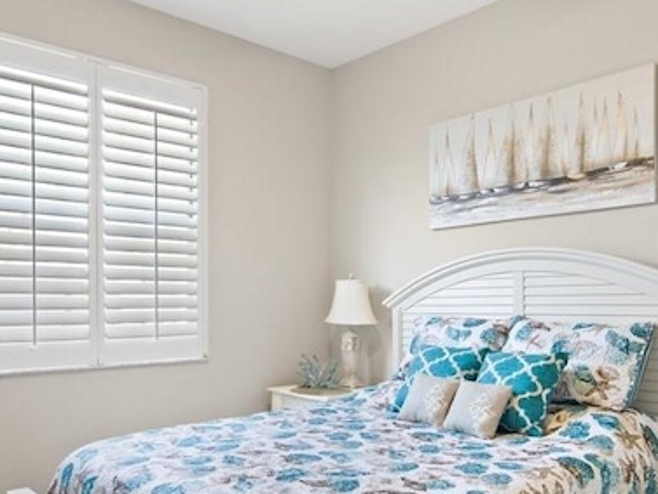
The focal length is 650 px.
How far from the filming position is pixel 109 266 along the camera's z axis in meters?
3.38

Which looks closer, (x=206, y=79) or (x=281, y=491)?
(x=281, y=491)

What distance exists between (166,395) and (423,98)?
2.32 metres

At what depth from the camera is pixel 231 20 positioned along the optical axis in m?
3.80

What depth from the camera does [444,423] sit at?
2633 millimetres

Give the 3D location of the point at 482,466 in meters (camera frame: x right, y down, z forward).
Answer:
(0.49, 0.70, 2.05)

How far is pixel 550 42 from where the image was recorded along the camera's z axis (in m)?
3.43

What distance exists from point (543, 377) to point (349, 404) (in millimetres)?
965

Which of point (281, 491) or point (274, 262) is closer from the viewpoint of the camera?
point (281, 491)

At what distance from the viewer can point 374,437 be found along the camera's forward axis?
249 cm

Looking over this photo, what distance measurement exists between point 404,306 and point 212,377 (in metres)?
1.22

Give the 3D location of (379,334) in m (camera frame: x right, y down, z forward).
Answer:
(0.32, 0.57, 4.17)

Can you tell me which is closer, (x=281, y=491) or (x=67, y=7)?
(x=281, y=491)

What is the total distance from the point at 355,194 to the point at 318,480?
8.92ft

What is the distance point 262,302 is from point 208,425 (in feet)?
4.87

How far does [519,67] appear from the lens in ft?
11.6

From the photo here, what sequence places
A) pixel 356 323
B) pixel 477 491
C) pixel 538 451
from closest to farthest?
1. pixel 477 491
2. pixel 538 451
3. pixel 356 323

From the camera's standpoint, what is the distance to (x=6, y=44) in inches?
122

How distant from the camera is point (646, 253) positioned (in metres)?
3.01

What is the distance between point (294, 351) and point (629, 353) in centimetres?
215

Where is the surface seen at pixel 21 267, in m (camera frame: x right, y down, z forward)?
(-1.48, 0.10, 3.07)

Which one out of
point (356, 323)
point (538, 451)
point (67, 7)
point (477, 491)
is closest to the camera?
point (477, 491)

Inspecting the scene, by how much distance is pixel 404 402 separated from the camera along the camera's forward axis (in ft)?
9.37
